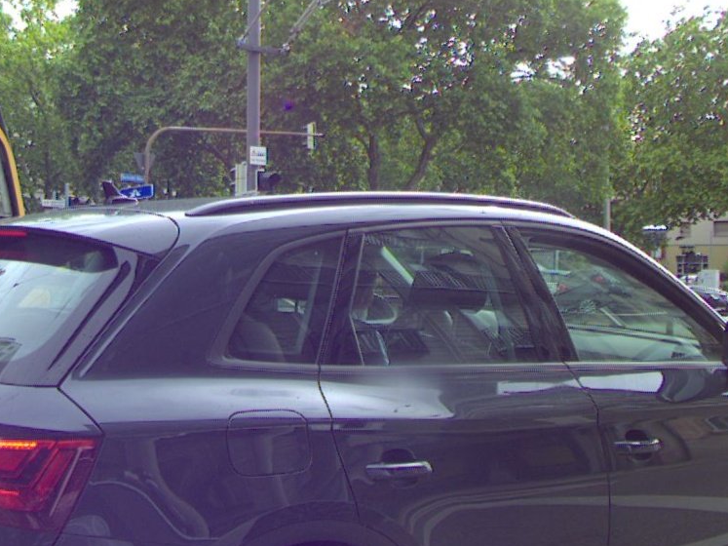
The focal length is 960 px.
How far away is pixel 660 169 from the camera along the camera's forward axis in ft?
265

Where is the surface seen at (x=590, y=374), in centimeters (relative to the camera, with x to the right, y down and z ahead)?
(65, 29, 309)

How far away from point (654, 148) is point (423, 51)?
45603 millimetres

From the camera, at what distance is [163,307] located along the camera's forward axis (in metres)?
2.24

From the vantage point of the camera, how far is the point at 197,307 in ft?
7.57

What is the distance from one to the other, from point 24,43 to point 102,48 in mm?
5704

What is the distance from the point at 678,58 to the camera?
78.0 m

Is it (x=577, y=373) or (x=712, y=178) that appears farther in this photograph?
(x=712, y=178)

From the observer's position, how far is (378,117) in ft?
123

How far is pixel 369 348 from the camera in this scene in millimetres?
3813

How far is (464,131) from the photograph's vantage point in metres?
44.6

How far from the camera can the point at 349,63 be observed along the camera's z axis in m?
36.5

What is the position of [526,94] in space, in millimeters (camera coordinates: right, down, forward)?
(6093, -6717, 39521)

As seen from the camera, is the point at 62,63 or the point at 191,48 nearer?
the point at 62,63

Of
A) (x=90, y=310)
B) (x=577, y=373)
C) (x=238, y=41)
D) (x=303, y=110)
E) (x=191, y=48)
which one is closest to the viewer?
(x=90, y=310)

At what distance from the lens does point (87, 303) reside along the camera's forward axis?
85.9 inches

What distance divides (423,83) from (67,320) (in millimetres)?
36846

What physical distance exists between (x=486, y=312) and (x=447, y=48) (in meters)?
38.9

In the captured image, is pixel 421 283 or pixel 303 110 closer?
pixel 421 283

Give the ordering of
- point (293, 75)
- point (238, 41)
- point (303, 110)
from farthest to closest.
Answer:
1. point (303, 110)
2. point (293, 75)
3. point (238, 41)

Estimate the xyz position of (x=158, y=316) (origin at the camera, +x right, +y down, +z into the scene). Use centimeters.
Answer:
(-49, 10, 224)

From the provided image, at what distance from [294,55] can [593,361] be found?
33.6m

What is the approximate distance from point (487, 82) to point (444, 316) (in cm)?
3685
